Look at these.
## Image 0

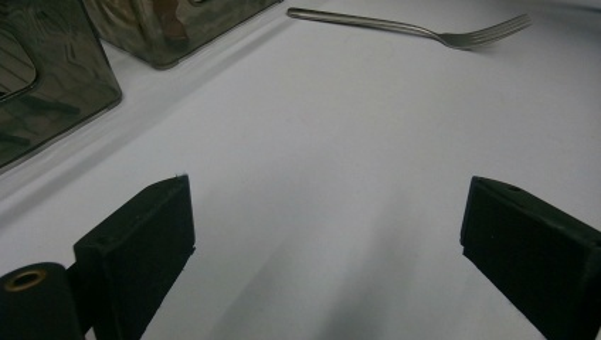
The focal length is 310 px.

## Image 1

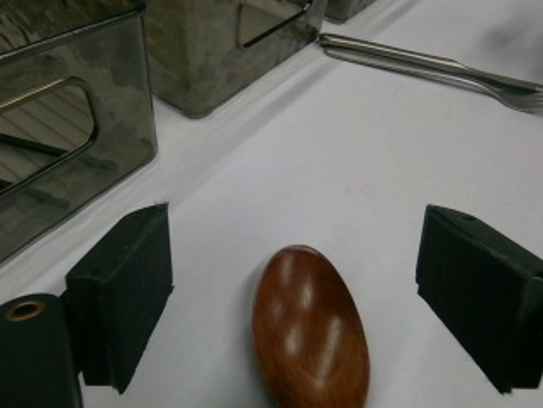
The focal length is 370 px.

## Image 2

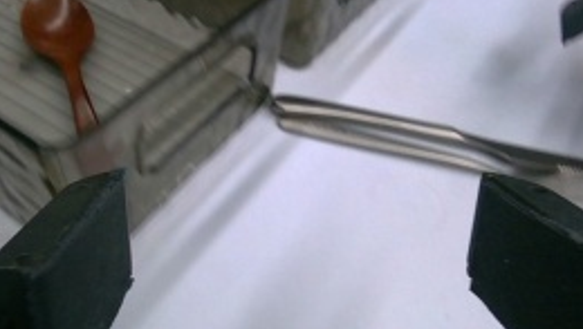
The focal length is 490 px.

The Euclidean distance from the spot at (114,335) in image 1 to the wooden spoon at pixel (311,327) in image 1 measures 8.7 centimeters.
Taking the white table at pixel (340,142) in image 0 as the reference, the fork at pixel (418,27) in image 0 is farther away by 8.2 centimeters.
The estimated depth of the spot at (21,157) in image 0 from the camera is 15.7 centimeters.
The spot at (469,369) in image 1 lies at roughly 14.6 centimeters from the camera.
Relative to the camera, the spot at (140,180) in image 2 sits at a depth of 19.8 centimeters.
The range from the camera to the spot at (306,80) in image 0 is 21.5 centimeters.
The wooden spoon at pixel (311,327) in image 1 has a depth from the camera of 13.8 centimeters.
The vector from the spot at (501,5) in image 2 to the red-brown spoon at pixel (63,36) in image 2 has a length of 34.0 centimeters.
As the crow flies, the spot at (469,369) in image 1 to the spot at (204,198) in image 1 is 13.6 centimeters.
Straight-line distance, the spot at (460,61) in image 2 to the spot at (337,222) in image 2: 17.7 centimeters.
